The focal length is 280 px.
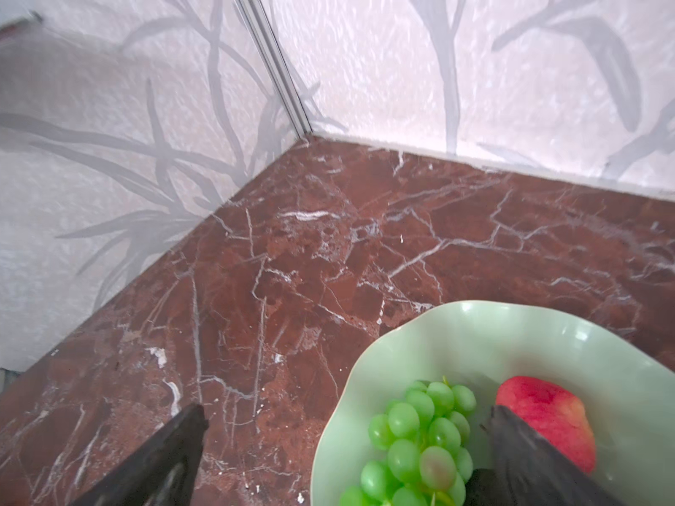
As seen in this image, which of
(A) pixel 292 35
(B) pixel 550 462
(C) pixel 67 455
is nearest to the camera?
(B) pixel 550 462

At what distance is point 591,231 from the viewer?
0.29m

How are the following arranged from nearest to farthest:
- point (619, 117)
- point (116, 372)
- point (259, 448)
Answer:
1. point (259, 448)
2. point (619, 117)
3. point (116, 372)

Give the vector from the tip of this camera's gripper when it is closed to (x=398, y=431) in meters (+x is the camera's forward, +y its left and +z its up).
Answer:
(0.075, -0.036, -0.049)

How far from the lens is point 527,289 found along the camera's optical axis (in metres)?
0.27

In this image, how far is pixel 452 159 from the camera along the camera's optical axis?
0.44 metres

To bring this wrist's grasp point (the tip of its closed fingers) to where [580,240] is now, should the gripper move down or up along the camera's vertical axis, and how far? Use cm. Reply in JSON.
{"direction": "up", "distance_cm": 6.3}

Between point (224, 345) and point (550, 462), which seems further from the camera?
point (224, 345)

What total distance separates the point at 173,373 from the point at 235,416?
12.2cm

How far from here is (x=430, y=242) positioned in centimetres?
34.9

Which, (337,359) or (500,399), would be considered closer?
(500,399)

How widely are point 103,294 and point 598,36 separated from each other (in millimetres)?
821

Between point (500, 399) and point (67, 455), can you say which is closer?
point (500, 399)

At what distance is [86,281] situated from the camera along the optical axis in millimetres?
547

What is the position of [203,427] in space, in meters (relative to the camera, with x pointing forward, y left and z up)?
(0.096, 0.045, -0.055)

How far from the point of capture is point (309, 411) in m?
0.28

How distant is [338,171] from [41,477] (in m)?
0.55

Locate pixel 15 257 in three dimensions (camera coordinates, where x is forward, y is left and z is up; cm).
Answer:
(47.5, 52.7, -0.7)

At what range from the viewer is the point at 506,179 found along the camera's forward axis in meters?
0.37

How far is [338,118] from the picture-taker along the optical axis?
2.022ft

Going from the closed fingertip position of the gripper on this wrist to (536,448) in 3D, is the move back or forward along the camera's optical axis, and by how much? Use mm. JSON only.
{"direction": "back", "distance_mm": 24}

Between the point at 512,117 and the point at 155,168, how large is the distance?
0.61m

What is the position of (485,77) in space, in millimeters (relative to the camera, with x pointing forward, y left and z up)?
(364, -190, 211)

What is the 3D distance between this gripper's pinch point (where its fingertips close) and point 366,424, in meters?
0.13

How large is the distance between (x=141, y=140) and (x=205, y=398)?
0.46 meters

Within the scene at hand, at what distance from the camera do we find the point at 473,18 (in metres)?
0.33

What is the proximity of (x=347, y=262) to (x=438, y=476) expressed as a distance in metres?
0.25
